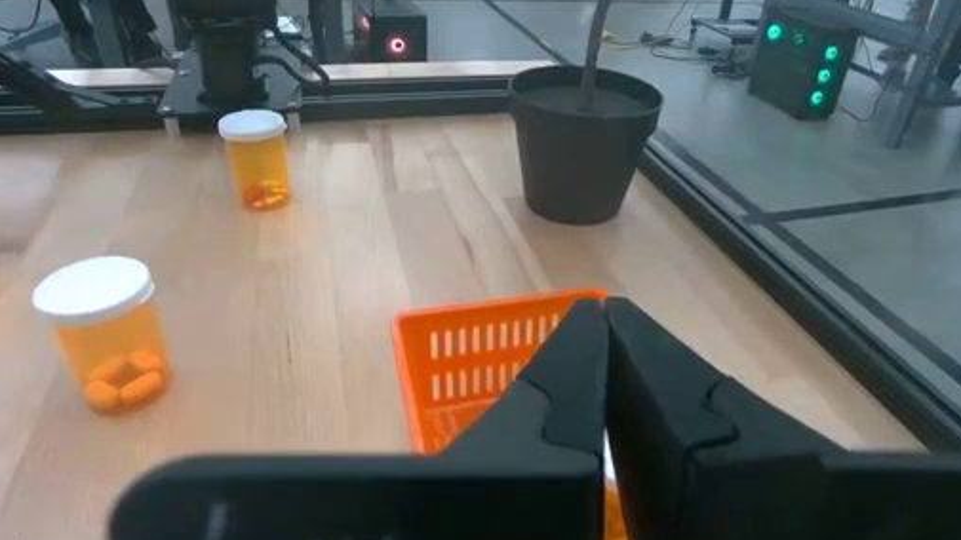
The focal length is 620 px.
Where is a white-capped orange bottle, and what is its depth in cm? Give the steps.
Location: (96, 293)
Edge pixels: (78, 262), (148, 402)
Size in pixels = sqrt((148 - 78)^2 + (402 - 262)^2) = 157 px
True size ≈ 7.6 cm
Depth = focal length * true size / size in pixels = 620 * 7.6 / 157 = 30.0 cm
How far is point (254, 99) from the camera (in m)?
0.594
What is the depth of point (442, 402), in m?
0.317
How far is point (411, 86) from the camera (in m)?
0.685
